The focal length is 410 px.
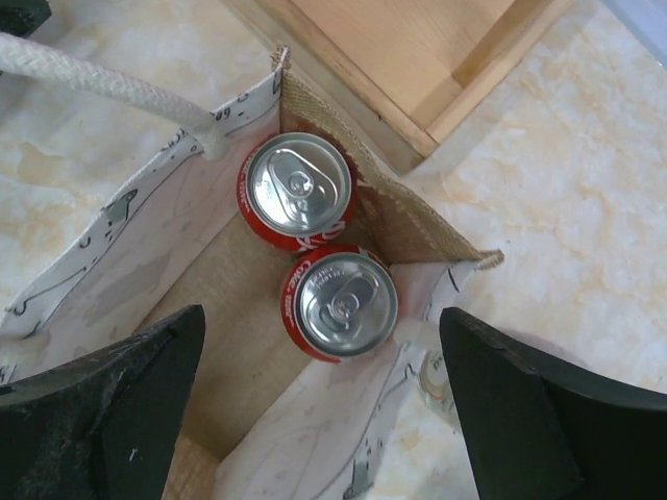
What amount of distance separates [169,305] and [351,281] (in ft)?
0.532

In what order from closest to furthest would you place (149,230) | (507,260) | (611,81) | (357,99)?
(149,230) < (357,99) < (507,260) < (611,81)

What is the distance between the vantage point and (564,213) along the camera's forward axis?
364mm

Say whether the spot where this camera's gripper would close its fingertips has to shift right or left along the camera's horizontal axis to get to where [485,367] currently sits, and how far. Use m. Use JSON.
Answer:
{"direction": "right", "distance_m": 0.043}

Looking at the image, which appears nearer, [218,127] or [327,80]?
[218,127]

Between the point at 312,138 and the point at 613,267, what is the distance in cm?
31.8

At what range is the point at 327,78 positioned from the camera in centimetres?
29.7

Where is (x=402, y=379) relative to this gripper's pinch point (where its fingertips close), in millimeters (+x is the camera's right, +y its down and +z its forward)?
(34, 36, 31)

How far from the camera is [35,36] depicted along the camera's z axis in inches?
11.86

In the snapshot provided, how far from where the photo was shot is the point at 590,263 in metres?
0.364

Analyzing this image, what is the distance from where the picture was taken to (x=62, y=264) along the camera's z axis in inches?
6.08

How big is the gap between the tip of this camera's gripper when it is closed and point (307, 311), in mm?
58

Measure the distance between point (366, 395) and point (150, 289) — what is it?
16.3 centimetres

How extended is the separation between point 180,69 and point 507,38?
9.56 inches

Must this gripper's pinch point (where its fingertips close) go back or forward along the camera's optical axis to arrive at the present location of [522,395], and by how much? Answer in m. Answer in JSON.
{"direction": "back", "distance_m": 0.064}

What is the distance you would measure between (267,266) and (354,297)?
0.125m

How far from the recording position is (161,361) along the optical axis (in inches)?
4.32

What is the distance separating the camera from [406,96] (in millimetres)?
341

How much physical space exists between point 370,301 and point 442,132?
0.494 ft

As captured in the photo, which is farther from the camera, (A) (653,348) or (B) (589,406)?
(A) (653,348)

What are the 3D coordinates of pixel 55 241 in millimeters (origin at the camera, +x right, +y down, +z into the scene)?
(-203, -9, 295)

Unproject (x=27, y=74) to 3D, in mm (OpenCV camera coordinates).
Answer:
(-85, -50, 113)

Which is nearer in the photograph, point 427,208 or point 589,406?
point 589,406

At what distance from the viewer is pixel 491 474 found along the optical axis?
0.335 ft

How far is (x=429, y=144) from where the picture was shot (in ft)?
0.951

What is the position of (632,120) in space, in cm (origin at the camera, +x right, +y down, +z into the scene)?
(28.3, -12.6, 38.2)

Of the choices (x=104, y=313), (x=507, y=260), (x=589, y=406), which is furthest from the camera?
(x=507, y=260)
